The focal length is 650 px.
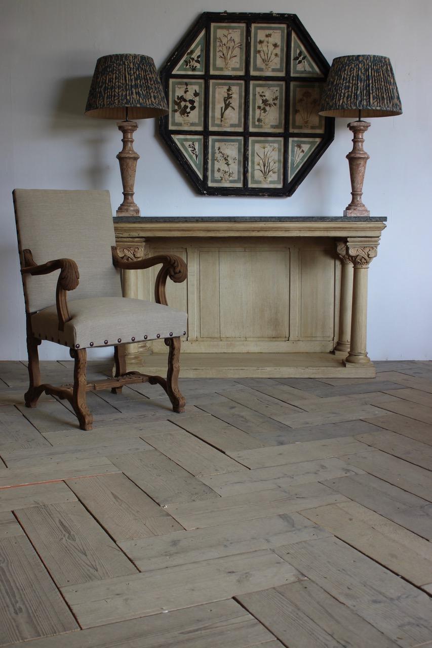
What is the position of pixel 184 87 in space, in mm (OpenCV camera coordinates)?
(-184, -1360, 3770)

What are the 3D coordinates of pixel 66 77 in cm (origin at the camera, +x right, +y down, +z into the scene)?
(-87, -143, 379)

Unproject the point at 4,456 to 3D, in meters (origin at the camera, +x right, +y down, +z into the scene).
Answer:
(-0.75, 0.47, 2.31)

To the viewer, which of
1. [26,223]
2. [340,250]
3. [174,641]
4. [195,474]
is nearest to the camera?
[174,641]

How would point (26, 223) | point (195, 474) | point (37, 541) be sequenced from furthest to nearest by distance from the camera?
point (26, 223) → point (195, 474) → point (37, 541)

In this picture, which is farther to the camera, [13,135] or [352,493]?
[13,135]

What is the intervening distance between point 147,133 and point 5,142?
826mm

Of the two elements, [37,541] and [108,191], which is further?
[108,191]

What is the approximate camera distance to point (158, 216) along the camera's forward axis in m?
3.71

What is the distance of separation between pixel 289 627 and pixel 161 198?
2923 mm

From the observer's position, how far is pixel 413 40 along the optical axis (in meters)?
3.88

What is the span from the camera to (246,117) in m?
3.82

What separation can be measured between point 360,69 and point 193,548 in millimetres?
2708

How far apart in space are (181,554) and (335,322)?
2558 mm

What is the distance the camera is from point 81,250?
3.11 meters

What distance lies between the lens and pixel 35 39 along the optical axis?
3.76 metres

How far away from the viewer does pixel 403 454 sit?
2342mm

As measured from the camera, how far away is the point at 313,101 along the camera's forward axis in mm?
3816

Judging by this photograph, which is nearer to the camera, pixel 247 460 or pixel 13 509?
pixel 13 509

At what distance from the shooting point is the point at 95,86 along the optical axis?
3.41 m

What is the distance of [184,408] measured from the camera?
295 cm

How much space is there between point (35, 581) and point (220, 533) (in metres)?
0.49

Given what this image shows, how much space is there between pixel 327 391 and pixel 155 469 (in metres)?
1.33
